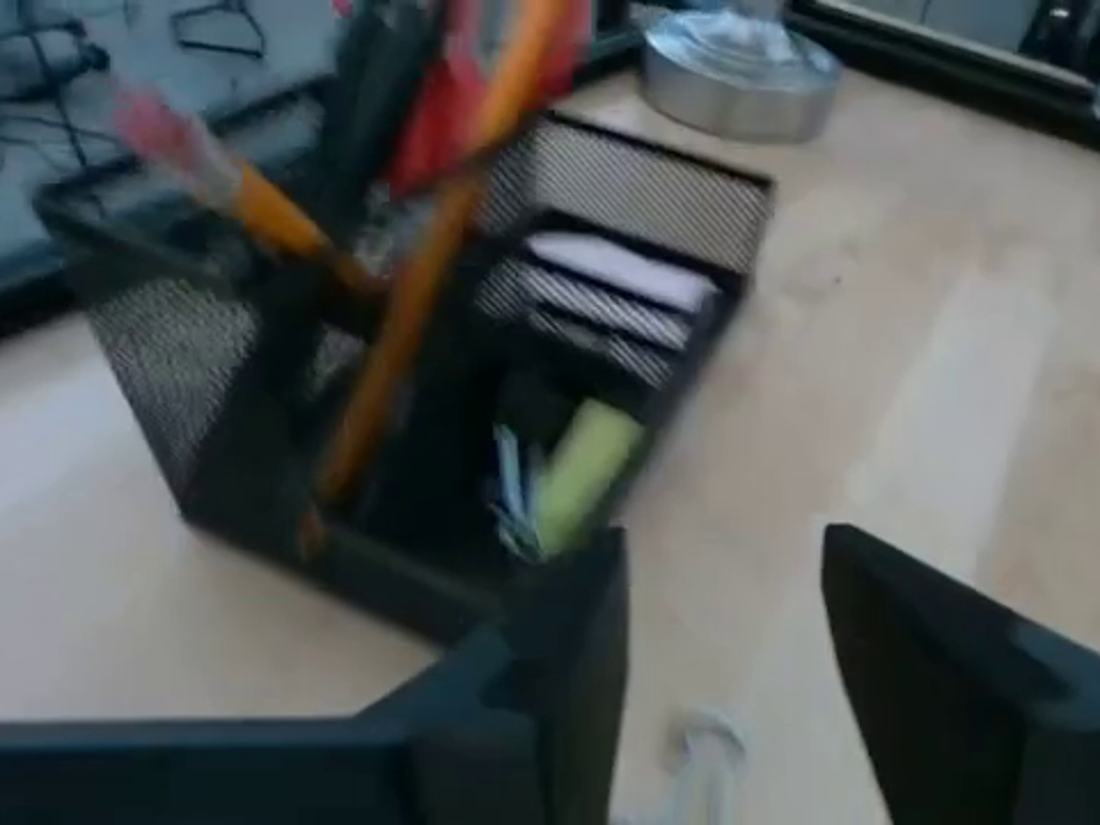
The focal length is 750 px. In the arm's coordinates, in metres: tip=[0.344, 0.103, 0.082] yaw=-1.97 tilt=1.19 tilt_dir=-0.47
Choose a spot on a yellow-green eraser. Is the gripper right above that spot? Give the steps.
Yellow-green eraser: at (590, 468)
Going straight down, the gripper lands at: (630, 795)
Offset right in the picture: about -0.017 m
Offset up in the picture: about 0.086 m
Picture right, in the arm's axes = (cos(yaw), sin(yaw)) = (cos(-1.97), sin(-1.97)) = (-0.389, -0.921)
Picture up, in the arm's axes = (-sin(yaw), cos(yaw)) = (0.921, -0.389)
Move = offset right * picture right + offset up * picture up = -0.017 * (-0.389, -0.921) + 0.086 * (0.921, -0.389) = (0.086, -0.018) m
New position = tip + move = (0.344, 0.103) + (0.086, -0.018) = (0.430, 0.085) m
Distance to move = sqrt(0.086^2 + (-0.018)^2) = 0.088 m
Lined up (within 0.02 m)? 0.088 >= 0.02, so no
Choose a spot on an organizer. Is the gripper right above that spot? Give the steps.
Organizer: at (257, 365)
Going straight down, the gripper lands at: (630, 795)
Offset right in the picture: about -0.091 m
Offset up in the picture: about 0.053 m
Picture right, in the arm's axes = (cos(yaw), sin(yaw)) = (cos(-1.97), sin(-1.97)) = (-0.389, -0.921)
Picture up, in the arm's axes = (-sin(yaw), cos(yaw)) = (0.921, -0.389)
Move = offset right * picture right + offset up * picture up = -0.091 * (-0.389, -0.921) + 0.053 * (0.921, -0.389) = (0.084, 0.063) m
New position = tip + move = (0.344, 0.103) + (0.084, 0.063) = (0.428, 0.166) m
Distance to move = sqrt(0.084^2 + 0.063^2) = 0.105 m
Lined up (within 0.02 m)? 0.105 >= 0.02, so no
